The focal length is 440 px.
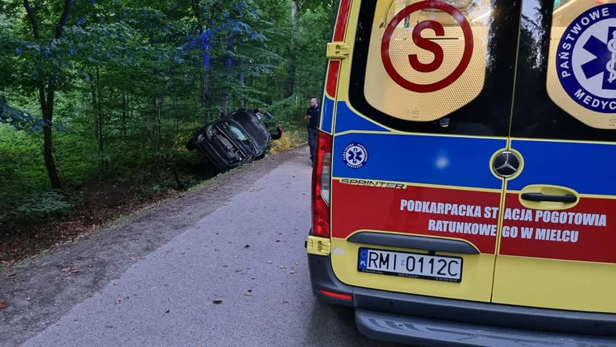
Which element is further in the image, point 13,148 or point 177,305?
point 13,148

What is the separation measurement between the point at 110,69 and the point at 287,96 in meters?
12.9

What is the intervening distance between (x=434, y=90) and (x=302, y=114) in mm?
22718

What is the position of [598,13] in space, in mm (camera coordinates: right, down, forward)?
(1474, -808, 2211)

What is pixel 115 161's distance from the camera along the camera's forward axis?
12438 millimetres

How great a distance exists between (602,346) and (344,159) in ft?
5.57

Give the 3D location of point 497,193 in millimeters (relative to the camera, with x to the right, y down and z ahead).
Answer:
(1035, 107, 2383)

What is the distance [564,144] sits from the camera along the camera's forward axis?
229cm

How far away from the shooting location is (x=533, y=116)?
2.32 metres

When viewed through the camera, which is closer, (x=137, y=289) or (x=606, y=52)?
(x=606, y=52)

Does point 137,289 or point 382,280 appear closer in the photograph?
point 382,280

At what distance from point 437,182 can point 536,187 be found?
1.67 feet

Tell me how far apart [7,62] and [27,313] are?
5.43m

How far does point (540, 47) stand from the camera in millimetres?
2293

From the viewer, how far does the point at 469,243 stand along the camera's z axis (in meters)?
2.47

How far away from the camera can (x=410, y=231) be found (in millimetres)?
2535

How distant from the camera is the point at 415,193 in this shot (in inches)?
98.3

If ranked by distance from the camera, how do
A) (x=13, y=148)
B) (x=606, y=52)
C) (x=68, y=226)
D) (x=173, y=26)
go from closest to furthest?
(x=606, y=52) < (x=68, y=226) < (x=173, y=26) < (x=13, y=148)

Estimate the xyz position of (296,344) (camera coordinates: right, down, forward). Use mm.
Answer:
(-83, 1257, 3207)

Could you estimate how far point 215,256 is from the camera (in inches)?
197

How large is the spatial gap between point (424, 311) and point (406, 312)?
107 mm

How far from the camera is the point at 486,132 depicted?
93.2 inches

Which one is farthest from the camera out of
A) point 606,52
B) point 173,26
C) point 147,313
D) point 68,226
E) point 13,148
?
point 13,148
